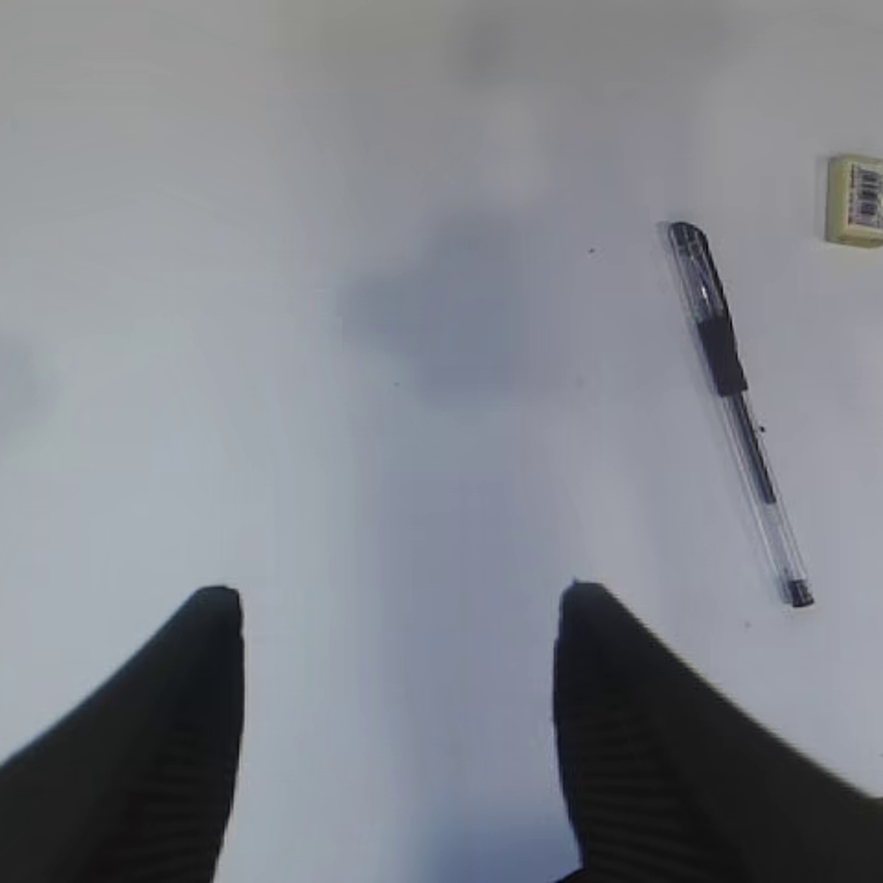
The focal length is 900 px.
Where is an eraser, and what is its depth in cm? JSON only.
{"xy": [861, 195], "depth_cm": 35.4}
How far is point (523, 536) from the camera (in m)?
0.332
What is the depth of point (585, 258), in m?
0.346
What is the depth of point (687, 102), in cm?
35.8
